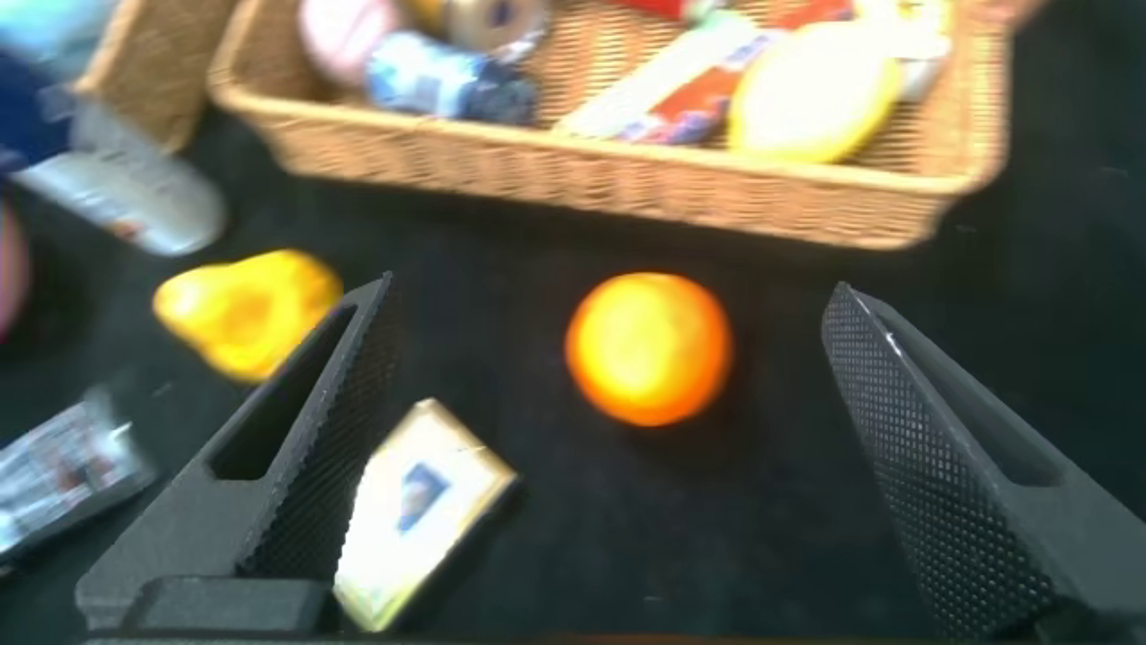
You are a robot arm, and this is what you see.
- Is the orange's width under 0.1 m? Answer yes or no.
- yes
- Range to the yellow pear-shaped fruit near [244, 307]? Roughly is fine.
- 0.28 m
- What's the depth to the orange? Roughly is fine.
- 0.25 m
